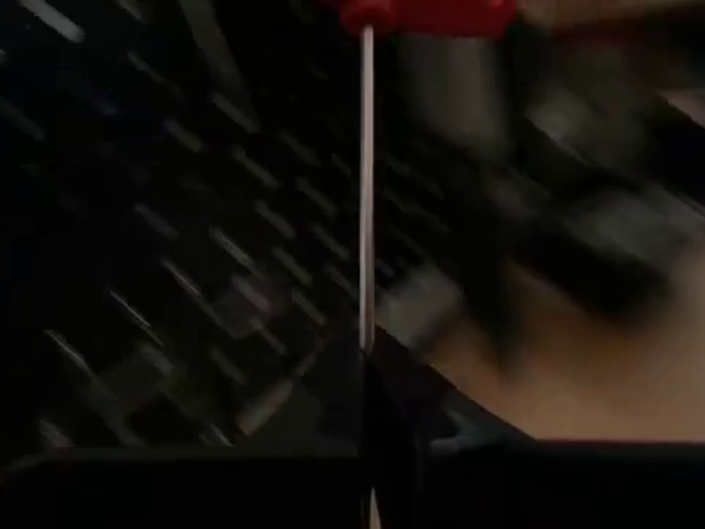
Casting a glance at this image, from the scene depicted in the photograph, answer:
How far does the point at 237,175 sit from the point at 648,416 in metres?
0.278

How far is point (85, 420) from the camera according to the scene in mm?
213

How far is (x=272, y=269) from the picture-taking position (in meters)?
0.273

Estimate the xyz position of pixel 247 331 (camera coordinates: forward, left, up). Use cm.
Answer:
(26.7, 6.0, -3.8)

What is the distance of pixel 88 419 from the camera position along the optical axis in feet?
0.702

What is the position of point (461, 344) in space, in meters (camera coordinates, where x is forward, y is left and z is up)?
(0.382, -0.086, -0.063)

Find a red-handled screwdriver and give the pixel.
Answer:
(367, 193)

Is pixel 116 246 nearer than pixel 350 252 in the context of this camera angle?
Yes

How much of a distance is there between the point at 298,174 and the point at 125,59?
107mm

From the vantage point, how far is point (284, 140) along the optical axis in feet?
0.869

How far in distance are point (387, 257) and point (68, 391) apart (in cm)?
21.1

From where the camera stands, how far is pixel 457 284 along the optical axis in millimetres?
389

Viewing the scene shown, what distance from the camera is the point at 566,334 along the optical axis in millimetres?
371

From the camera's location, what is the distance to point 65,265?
0.659 feet

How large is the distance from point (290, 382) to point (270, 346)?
3.1cm

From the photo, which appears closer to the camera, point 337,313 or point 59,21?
point 59,21

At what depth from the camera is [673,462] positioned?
0.037m
